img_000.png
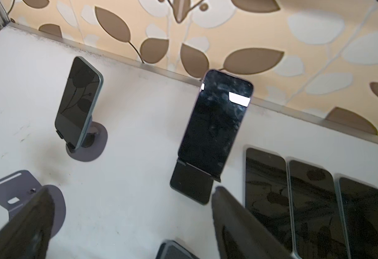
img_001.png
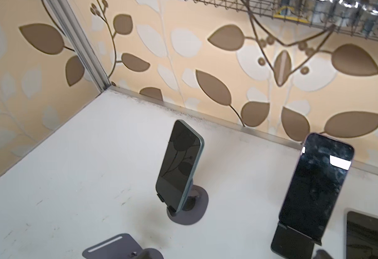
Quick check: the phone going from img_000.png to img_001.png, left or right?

Right.

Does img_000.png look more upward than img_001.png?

No.

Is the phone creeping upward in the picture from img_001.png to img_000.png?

Yes.

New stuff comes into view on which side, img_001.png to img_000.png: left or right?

Right.

